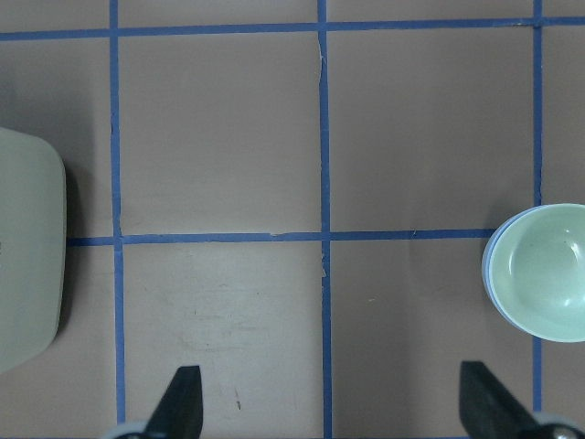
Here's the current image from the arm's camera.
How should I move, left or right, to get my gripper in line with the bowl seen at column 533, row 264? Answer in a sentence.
The side of the gripper that the bowl seen at column 533, row 264 is on is the right.

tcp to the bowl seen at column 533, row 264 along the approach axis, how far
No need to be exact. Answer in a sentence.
The axial distance from the jaws to the bowl seen at column 533, row 264 is 32 cm.

